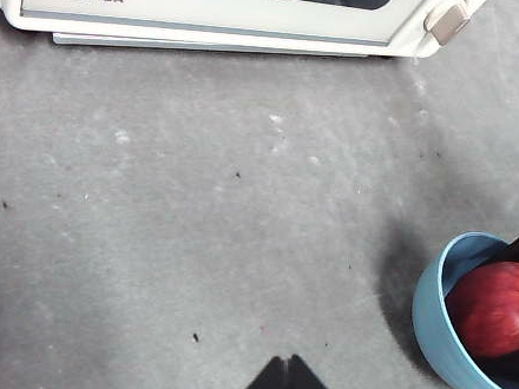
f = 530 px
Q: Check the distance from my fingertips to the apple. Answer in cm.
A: 25.9 cm
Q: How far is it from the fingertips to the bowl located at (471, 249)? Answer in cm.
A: 29.9 cm
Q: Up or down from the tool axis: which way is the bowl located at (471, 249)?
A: down
